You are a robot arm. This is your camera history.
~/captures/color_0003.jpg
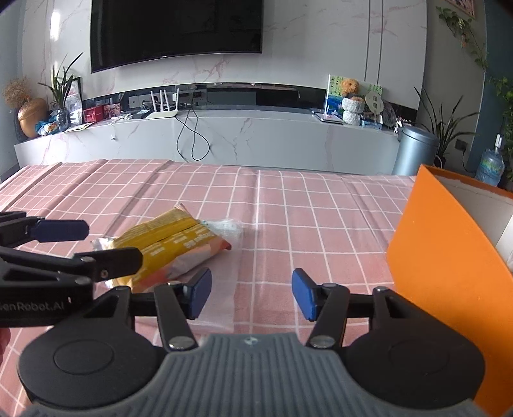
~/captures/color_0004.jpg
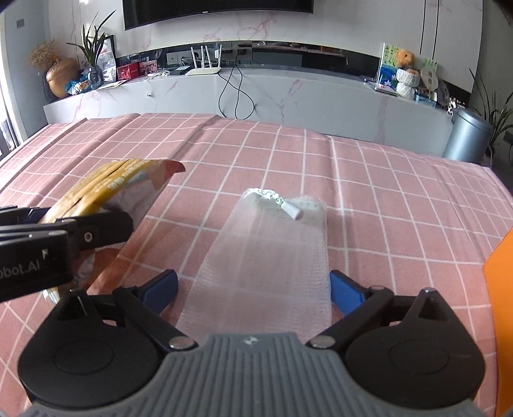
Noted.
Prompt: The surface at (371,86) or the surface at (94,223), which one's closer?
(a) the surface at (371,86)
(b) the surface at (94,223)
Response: (b) the surface at (94,223)

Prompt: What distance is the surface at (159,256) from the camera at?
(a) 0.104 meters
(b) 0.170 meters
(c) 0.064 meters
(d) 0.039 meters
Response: (b) 0.170 meters

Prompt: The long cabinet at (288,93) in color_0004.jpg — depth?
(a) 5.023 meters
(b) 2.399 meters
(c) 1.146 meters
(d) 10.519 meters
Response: (c) 1.146 meters

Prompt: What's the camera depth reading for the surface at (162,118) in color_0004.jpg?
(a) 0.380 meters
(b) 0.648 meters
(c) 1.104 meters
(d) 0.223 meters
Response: (a) 0.380 meters

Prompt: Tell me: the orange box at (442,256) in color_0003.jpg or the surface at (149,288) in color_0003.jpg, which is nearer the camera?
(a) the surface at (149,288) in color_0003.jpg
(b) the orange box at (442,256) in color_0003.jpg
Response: (b) the orange box at (442,256) in color_0003.jpg

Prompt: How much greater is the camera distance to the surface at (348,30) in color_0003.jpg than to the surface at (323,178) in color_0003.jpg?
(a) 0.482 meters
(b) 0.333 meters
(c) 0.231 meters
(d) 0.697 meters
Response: (d) 0.697 meters

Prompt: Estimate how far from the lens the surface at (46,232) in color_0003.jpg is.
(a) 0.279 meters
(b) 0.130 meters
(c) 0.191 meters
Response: (b) 0.130 meters

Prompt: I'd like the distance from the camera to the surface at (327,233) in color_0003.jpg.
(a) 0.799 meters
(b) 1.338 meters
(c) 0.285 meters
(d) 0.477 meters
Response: (c) 0.285 meters

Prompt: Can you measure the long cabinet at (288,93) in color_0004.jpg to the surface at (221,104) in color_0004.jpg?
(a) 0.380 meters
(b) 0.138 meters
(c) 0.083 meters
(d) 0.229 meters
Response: (a) 0.380 meters

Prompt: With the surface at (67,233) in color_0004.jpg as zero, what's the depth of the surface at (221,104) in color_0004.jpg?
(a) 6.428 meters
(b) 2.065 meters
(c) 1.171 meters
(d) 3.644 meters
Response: (c) 1.171 meters

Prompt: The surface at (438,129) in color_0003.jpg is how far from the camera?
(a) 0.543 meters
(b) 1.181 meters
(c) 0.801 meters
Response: (b) 1.181 meters

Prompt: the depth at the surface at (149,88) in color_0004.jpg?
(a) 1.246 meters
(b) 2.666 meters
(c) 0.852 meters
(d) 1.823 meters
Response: (a) 1.246 meters

